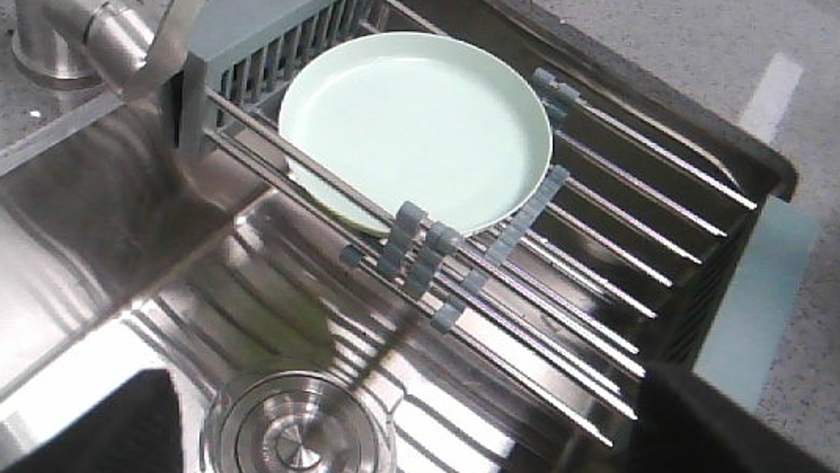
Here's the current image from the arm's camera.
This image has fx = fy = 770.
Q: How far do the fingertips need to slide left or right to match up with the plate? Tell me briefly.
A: Maybe 1.9 centimetres right.
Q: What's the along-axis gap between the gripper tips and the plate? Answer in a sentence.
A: The plate is 43.9 centimetres ahead.
